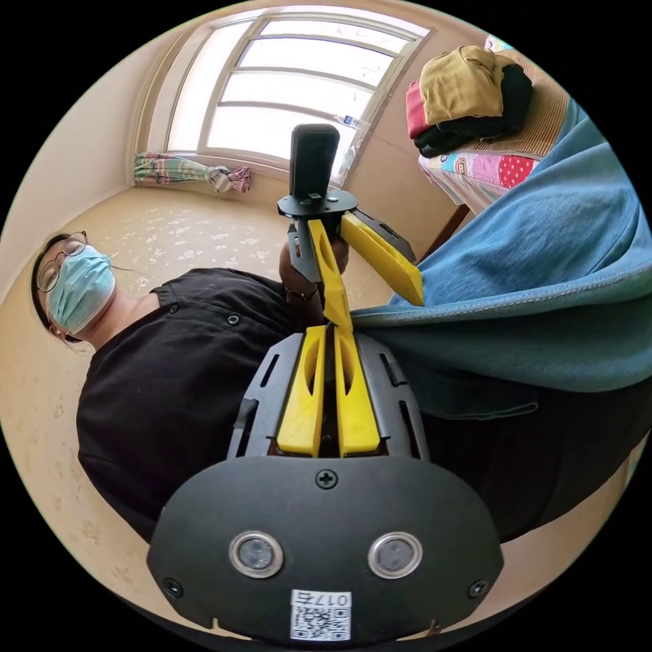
Input: Pixel (x=275, y=409) is how far from the camera? Tell me briefly.
Output: Close to 2.7 in.
Input: Which is closer to the camera if you compare pixel (x=303, y=227) and pixel (x=207, y=385)? Tell me briefly.
Output: Pixel (x=303, y=227).
Input: In this image, which is closer: pixel (x=255, y=219) or pixel (x=223, y=320)? Answer in a sentence.
Output: Pixel (x=223, y=320) is nearer the lens.
Input: Pixel (x=223, y=320) and pixel (x=275, y=409): distance? Tell me briefly.
Output: approx 7.9 in
